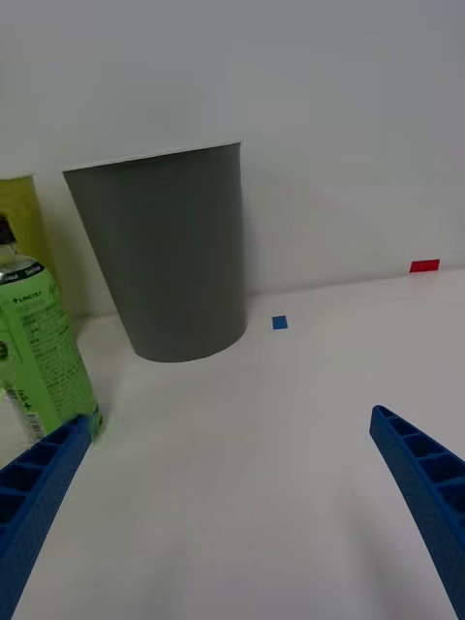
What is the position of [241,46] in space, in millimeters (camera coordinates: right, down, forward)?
(13, -331, 472)

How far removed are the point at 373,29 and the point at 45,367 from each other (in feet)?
1.758

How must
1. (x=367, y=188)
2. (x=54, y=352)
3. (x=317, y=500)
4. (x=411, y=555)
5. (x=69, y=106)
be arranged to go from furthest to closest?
(x=367, y=188)
(x=69, y=106)
(x=54, y=352)
(x=317, y=500)
(x=411, y=555)

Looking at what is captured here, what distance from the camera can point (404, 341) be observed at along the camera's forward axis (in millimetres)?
427

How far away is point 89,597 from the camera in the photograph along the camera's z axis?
0.728 feet

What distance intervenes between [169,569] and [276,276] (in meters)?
0.442

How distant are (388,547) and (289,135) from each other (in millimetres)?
479

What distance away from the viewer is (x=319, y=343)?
1.477 feet

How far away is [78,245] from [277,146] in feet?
1.063

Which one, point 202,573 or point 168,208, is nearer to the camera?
point 202,573

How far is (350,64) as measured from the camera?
48.1cm

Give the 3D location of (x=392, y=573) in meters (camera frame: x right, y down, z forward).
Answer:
(0.091, 0.148, 0.212)

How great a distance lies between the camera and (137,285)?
1.345 ft

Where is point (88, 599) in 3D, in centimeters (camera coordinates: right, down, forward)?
(-8.4, 17.0, 22.1)

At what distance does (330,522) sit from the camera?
244mm

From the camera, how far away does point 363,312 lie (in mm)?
504

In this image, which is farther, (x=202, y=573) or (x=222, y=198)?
(x=222, y=198)

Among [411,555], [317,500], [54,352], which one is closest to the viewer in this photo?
[411,555]

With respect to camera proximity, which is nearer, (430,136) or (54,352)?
(54,352)

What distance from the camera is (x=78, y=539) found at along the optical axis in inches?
10.14

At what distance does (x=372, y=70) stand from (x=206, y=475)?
517 millimetres

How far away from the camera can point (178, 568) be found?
0.757 feet

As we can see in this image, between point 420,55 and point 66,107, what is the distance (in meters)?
0.461
